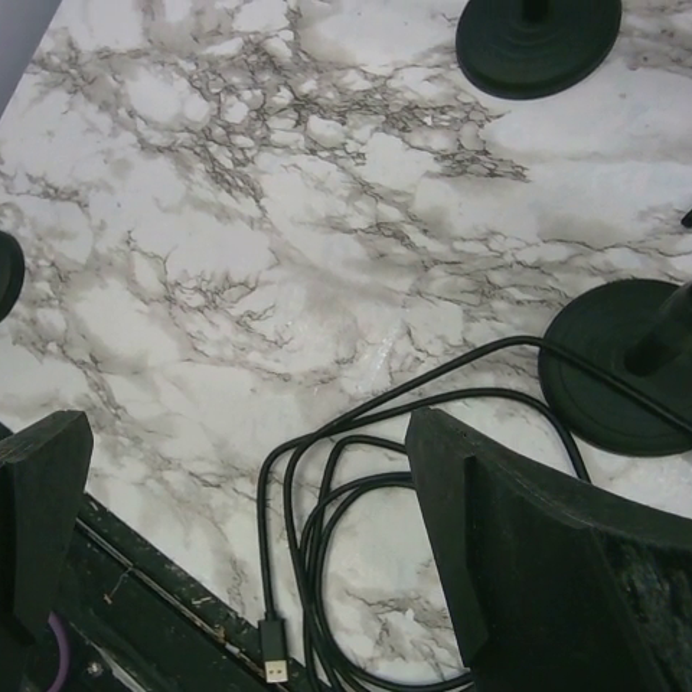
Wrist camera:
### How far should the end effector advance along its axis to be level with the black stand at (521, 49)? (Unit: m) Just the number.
0.342

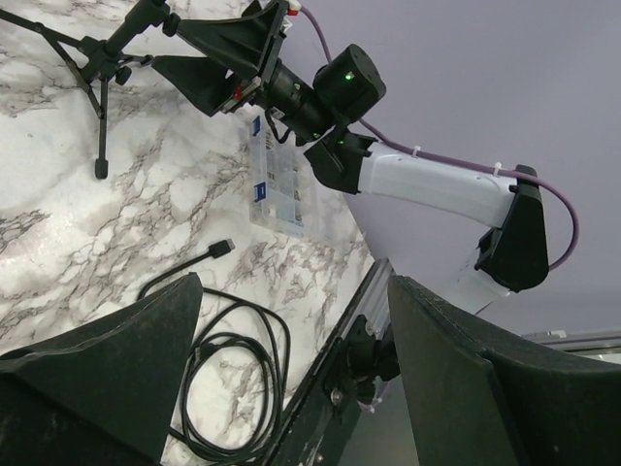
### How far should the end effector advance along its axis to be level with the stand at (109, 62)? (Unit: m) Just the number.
0.321

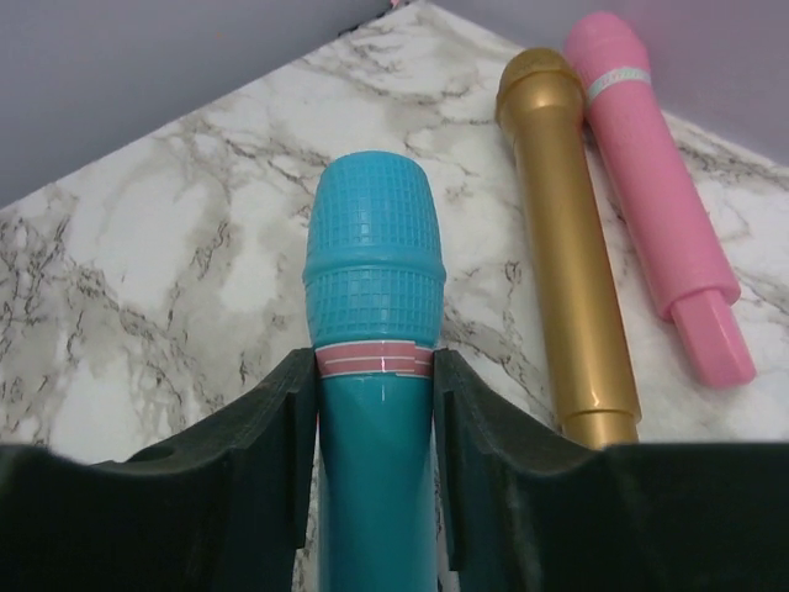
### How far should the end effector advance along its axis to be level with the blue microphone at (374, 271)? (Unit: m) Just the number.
0.009

